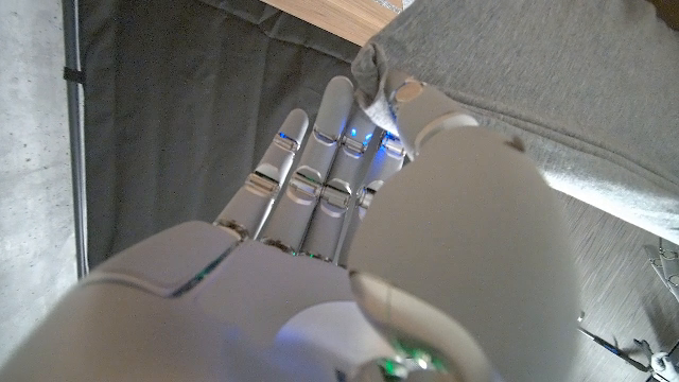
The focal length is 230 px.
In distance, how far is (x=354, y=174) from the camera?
0.412ft

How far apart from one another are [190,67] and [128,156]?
26.3cm

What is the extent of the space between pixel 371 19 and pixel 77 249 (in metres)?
0.917

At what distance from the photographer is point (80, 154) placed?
572 millimetres

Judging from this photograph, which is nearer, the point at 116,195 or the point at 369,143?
the point at 369,143

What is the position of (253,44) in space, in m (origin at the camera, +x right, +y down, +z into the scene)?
(-0.206, -0.354, 0.589)

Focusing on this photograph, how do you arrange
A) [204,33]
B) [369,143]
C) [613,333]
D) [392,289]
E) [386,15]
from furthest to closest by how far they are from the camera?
[613,333] → [204,33] → [386,15] → [369,143] → [392,289]

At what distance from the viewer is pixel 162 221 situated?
2.190 feet

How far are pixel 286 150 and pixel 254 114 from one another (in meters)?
0.580

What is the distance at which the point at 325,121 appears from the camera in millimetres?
124

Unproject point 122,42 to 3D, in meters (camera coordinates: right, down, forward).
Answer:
(-0.476, -0.319, 0.527)

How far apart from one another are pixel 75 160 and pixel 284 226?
30.56 inches

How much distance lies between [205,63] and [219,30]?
0.078 meters

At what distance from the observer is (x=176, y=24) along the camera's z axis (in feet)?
1.775

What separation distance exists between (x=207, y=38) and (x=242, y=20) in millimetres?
93

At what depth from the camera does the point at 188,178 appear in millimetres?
650

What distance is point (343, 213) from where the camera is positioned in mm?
120

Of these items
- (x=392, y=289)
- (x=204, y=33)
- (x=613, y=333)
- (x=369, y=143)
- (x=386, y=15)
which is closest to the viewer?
(x=392, y=289)

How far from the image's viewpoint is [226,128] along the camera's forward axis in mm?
634

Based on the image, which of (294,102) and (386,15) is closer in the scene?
(386,15)

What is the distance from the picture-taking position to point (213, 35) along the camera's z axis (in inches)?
22.19

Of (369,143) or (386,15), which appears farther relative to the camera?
(386,15)

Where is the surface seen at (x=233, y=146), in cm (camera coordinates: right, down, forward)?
(-28.1, -12.8, 65.2)
